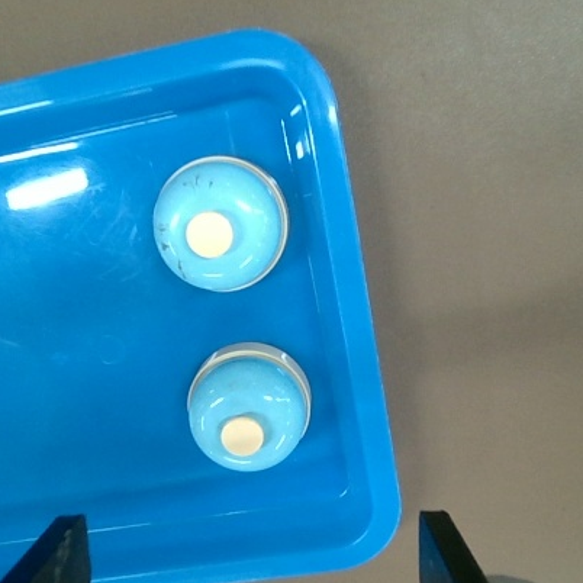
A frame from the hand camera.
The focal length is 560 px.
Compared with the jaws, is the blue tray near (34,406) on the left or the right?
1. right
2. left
2
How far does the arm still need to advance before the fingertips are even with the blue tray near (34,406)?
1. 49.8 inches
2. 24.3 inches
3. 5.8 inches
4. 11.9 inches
3
